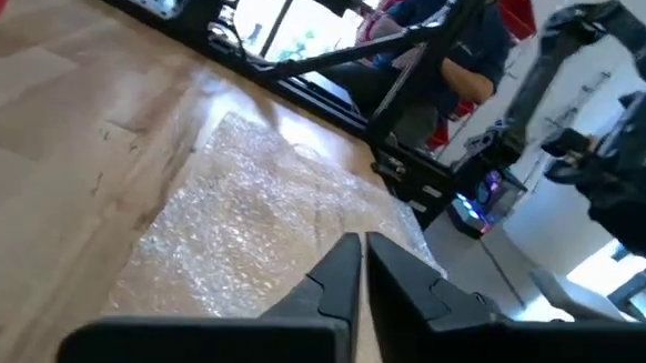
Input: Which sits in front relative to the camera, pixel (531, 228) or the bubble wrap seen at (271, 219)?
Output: bubble wrap seen at (271, 219)
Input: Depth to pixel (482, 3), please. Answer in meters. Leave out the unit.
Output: 0.579
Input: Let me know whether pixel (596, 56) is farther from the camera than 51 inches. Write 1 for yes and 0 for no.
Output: 1
